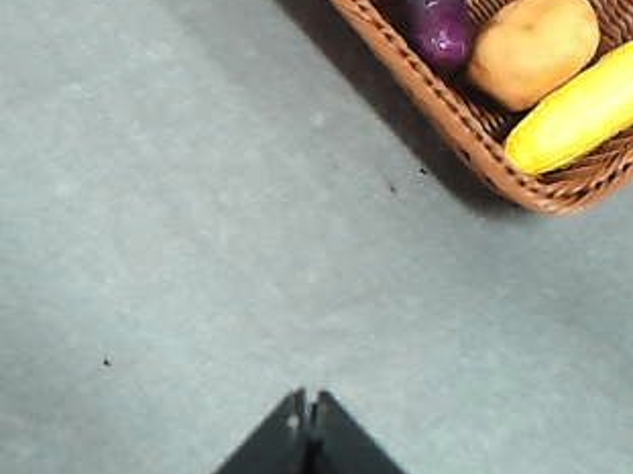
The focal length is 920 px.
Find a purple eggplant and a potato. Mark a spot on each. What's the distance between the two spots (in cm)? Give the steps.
Purple eggplant: pixel (436, 11), depth ≈ 54.5 cm
Potato: pixel (544, 35), depth ≈ 52.5 cm
Difference in the image plane ≈ 6.1 cm
Depth difference = 54.5 - 52.5 = 2.0 cm
Distance = √(difference in the image plane² + depth difference²) = √(6.1² + 2.0²) = 6.4 cm
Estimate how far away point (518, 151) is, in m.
0.504
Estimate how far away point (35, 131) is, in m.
0.520
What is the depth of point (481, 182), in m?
0.548
